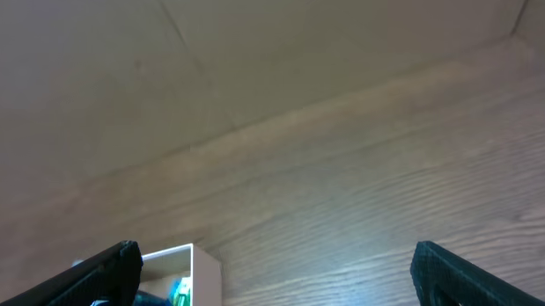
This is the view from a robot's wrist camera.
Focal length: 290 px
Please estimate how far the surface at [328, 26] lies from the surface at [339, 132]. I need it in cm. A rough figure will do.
Approx. 21 cm.

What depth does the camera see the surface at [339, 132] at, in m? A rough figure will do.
Approx. 0.61 m.

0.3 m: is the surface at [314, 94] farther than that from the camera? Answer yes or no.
Yes.

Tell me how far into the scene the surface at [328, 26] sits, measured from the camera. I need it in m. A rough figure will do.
Approx. 0.55 m.

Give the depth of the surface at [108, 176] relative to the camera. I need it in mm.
Approx. 738 mm.

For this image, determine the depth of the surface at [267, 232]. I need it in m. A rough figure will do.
Approx. 0.52 m.

